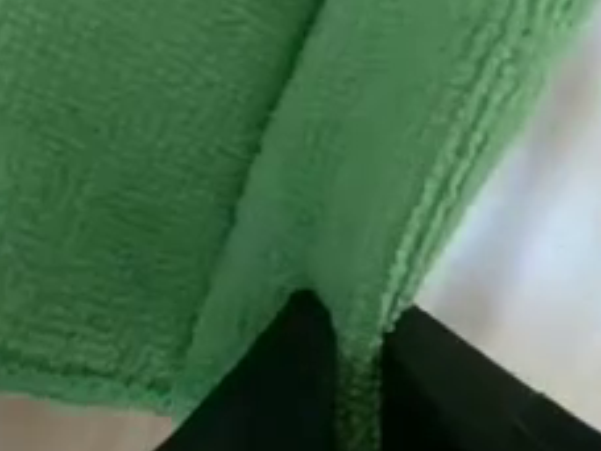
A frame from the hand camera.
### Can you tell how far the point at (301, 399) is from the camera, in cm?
7.6 centimetres

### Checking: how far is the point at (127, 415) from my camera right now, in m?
0.128 metres

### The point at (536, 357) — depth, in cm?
17.9 centimetres

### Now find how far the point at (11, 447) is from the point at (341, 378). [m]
0.055 metres

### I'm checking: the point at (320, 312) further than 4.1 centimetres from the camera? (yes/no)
yes

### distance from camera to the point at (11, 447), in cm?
12.0 centimetres

